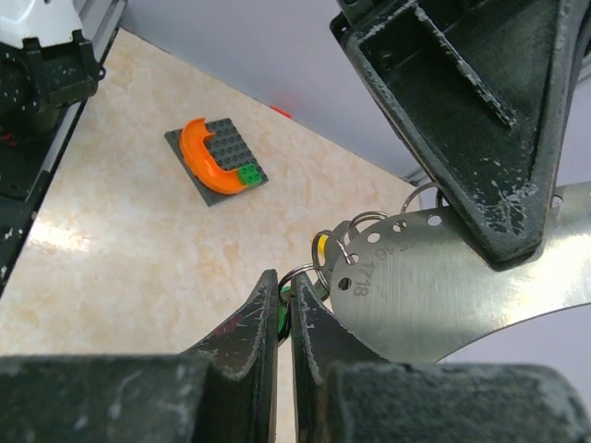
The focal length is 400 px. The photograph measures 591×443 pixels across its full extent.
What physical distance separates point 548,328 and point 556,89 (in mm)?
683

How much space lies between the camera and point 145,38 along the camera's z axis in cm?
70.8

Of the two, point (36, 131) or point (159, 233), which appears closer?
point (36, 131)

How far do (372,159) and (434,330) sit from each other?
2.908 ft

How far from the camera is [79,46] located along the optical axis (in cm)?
38.7

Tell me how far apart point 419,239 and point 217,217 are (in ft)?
1.627

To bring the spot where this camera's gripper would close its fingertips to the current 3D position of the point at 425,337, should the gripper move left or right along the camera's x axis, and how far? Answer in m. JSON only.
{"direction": "right", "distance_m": 0.036}

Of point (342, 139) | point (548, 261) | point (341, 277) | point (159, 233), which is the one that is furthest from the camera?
point (342, 139)

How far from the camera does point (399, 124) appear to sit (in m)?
0.117

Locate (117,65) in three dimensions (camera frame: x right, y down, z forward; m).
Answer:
(-0.267, -0.235, 0.598)

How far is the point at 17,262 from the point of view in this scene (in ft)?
1.361

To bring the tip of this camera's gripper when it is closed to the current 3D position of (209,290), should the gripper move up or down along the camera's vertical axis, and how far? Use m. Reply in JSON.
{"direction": "down", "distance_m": 0.070}

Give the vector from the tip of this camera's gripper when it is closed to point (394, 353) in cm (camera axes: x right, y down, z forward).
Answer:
(2.9, 1.3, -4.5)

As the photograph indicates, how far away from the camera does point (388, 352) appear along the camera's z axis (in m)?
0.105

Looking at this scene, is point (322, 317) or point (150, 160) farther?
point (150, 160)

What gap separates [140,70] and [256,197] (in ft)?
0.870

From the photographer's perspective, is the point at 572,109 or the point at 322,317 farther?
the point at 572,109

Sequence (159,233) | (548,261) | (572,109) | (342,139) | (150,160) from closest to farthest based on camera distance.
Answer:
(548,261) → (159,233) → (150,160) → (572,109) → (342,139)

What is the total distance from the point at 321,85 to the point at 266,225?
12.83 inches

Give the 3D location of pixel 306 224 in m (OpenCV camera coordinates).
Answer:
(0.018, 0.006, 0.688)

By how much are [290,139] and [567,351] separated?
22.93 inches

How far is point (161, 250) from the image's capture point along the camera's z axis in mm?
514

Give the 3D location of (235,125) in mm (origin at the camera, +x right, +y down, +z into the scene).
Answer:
(-104, -166, 690)

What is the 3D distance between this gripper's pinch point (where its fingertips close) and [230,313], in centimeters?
40.7

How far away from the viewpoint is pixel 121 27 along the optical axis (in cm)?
68.3

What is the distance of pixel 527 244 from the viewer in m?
0.095

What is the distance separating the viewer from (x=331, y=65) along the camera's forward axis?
0.745m
